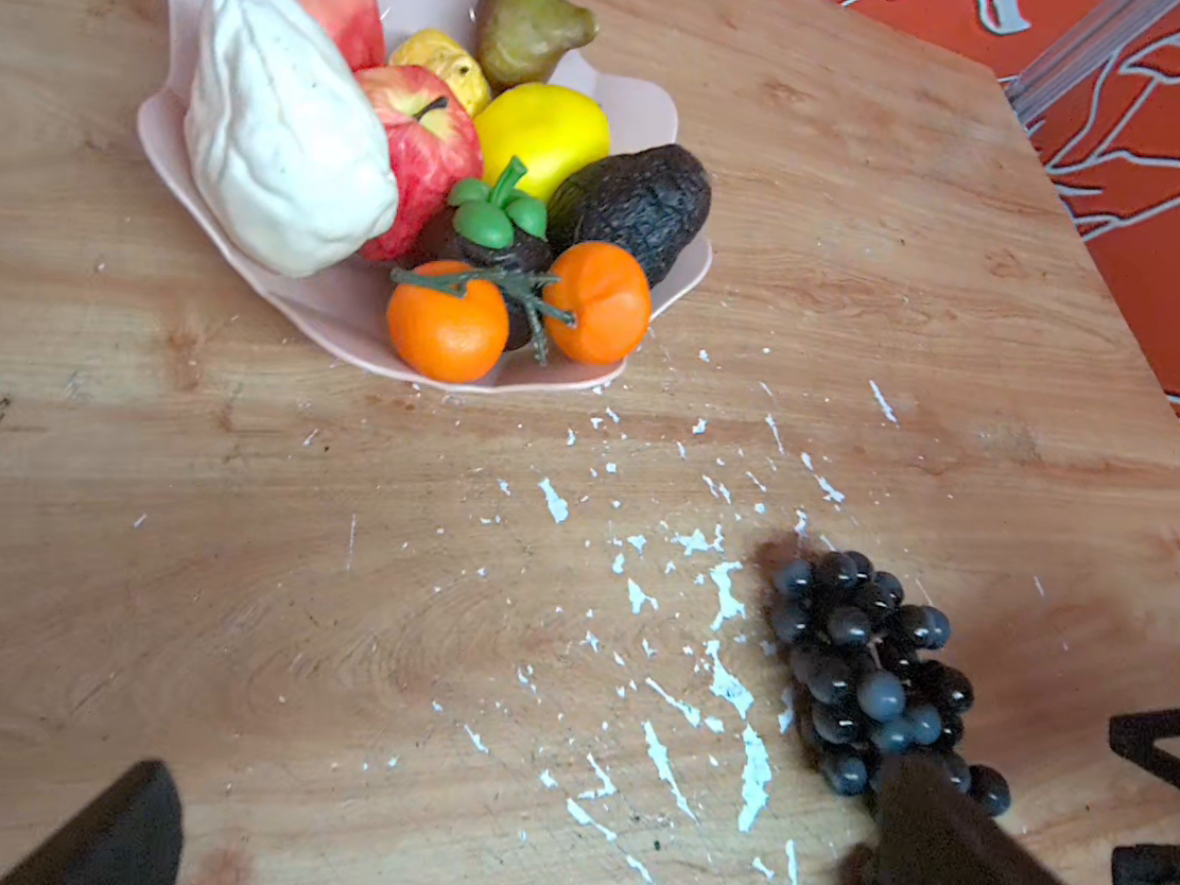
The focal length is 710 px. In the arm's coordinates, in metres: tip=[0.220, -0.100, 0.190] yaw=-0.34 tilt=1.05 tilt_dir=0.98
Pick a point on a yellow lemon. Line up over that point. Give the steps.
Yellow lemon: at (543, 128)
Where the gripper would land: (303, 820)
Error right in the picture ≈ 0.056 m
Error up in the picture ≈ 0.253 m
Picture right, in the arm's axes = (cos(yaw), sin(yaw)) = (cos(-0.34), sin(-0.34)) = (0.943, -0.333)
Picture up, in the arm's axes = (-sin(yaw), cos(yaw)) = (0.333, 0.943)
Move = error right * picture right + error up * picture up = 0.056 * (0.943, -0.333) + 0.253 * (0.333, 0.943) = (0.137, 0.220) m
New position = tip + move = (0.220, -0.100) + (0.137, 0.220) = (0.357, 0.120) m
Distance to move = sqrt(0.137^2 + 0.220^2) = 0.259 m
Lined up to begin with (within 0.02 m)? 0.259 >= 0.02, so no
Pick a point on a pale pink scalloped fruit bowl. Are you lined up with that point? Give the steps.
Pale pink scalloped fruit bowl: at (644, 97)
Where the gripper would land: (303, 820)
Error right in the picture ≈ 0.118 m
Error up in the picture ≈ 0.310 m
Picture right, in the arm's axes = (cos(yaw), sin(yaw)) = (cos(-0.34), sin(-0.34)) = (0.943, -0.333)
Picture up, in the arm's axes = (-sin(yaw), cos(yaw)) = (0.333, 0.943)
Move = error right * picture right + error up * picture up = 0.118 * (0.943, -0.333) + 0.310 * (0.333, 0.943) = (0.215, 0.253) m
New position = tip + move = (0.220, -0.100) + (0.215, 0.253) = (0.435, 0.153) m
Distance to move = sqrt(0.215^2 + 0.253^2) = 0.332 m
Lined up (within 0.02 m)? 0.332 >= 0.02, so no
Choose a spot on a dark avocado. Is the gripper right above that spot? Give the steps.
Dark avocado: at (637, 206)
Where the gripper would land: (303, 820)
Error right in the picture ≈ 0.086 m
Error up in the picture ≈ 0.202 m
Picture right, in the arm's axes = (cos(yaw), sin(yaw)) = (cos(-0.34), sin(-0.34)) = (0.943, -0.333)
Picture up, in the arm's axes = (-sin(yaw), cos(yaw)) = (0.333, 0.943)
Move = error right * picture right + error up * picture up = 0.086 * (0.943, -0.333) + 0.202 * (0.333, 0.943) = (0.148, 0.162) m
New position = tip + move = (0.220, -0.100) + (0.148, 0.162) = (0.368, 0.062) m
Distance to move = sqrt(0.148^2 + 0.162^2) = 0.219 m
Lined up (within 0.02 m)? 0.219 >= 0.02, so no
